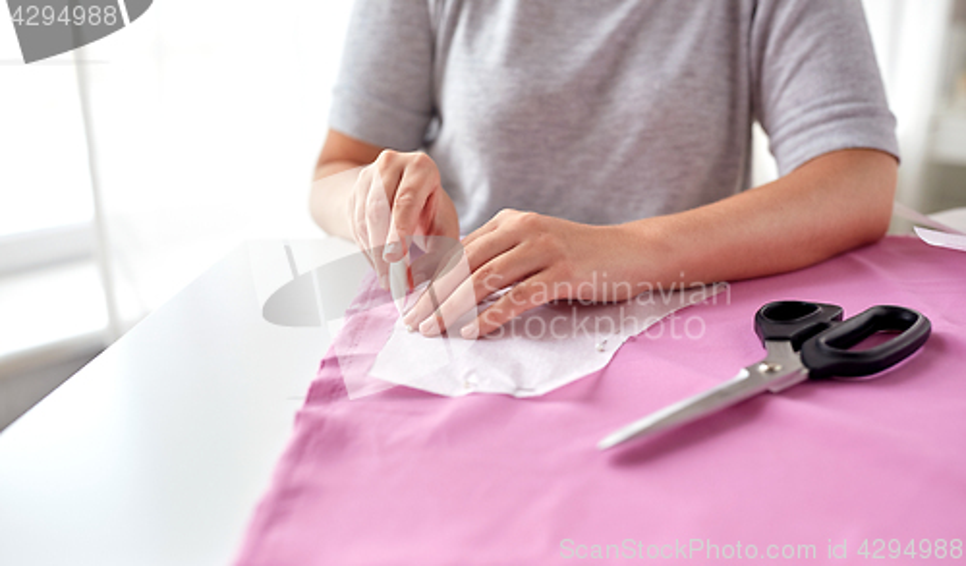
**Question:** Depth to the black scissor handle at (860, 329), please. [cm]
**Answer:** 57.7 centimetres

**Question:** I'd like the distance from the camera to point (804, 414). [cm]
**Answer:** 50.8 centimetres

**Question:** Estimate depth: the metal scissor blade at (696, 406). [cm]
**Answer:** 49.9 centimetres

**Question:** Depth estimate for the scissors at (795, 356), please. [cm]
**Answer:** 55.4 centimetres

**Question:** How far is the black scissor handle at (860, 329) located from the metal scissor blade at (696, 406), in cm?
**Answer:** 15.5 centimetres

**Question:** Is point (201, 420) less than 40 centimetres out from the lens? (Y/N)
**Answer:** N

